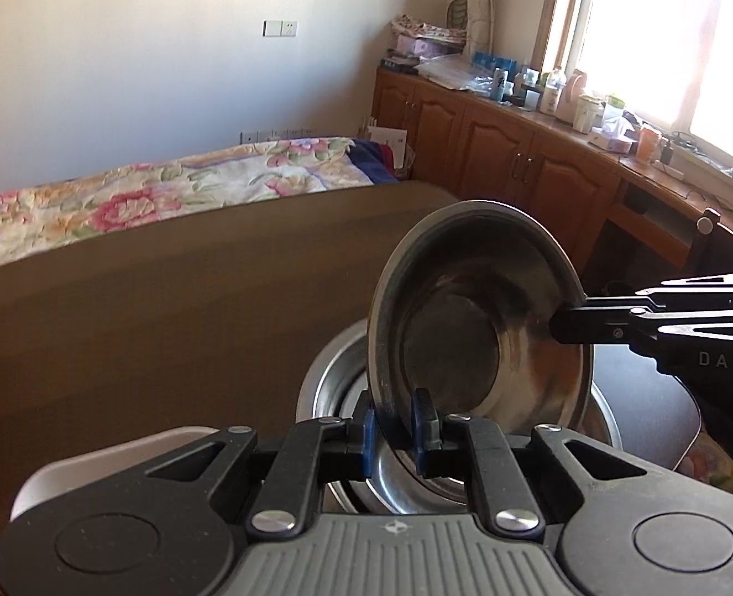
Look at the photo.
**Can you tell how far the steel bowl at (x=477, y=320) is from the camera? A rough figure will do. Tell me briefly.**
It's roughly 20 centimetres from the lens.

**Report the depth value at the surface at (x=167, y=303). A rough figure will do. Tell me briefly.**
Looks like 31 centimetres.

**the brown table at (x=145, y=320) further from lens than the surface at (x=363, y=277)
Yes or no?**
No.

